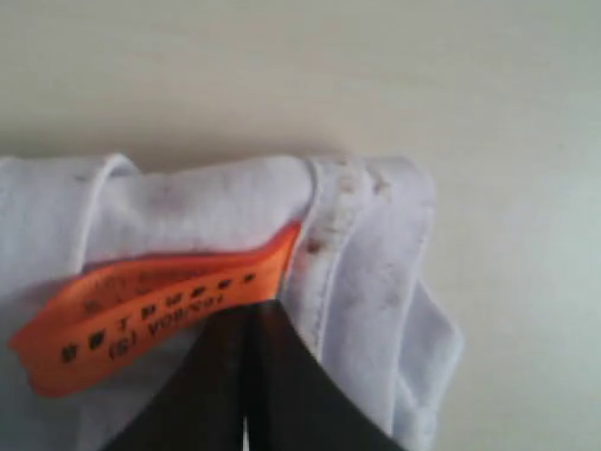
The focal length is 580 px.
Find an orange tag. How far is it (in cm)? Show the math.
Pixel: (146, 318)
Edge pixels: (20, 362), (300, 225)
Span in the image = √((300 - 20)² + (362 - 225)²) = 312 px
Physical span ≈ 5.3 cm
Distance = focal length · physical span / span in the image = 580 · 5.3 / 312 = 9.9 cm
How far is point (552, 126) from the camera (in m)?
0.144
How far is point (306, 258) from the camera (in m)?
0.111
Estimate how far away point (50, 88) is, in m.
0.119
